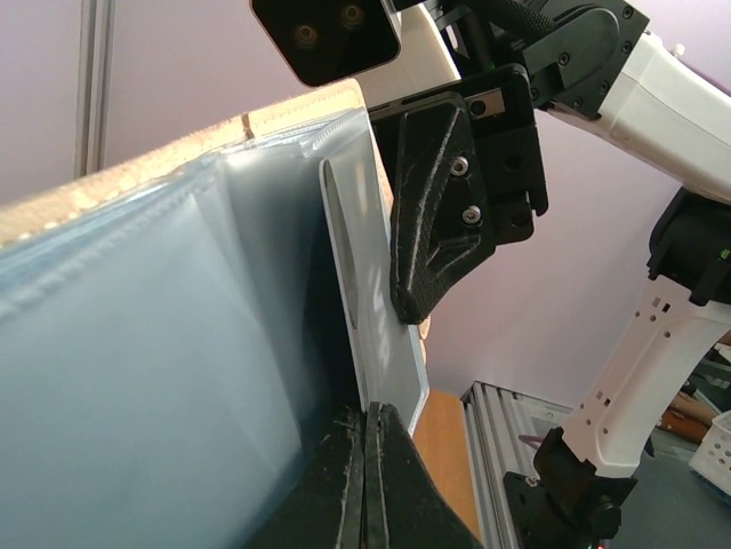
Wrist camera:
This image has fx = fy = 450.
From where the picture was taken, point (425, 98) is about 0.168 metres away.
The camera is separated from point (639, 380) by 0.396 metres.
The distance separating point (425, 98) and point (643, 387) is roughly 0.362 metres.
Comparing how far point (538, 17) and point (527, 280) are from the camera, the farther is point (527, 280).
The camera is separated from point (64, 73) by 0.636 metres.
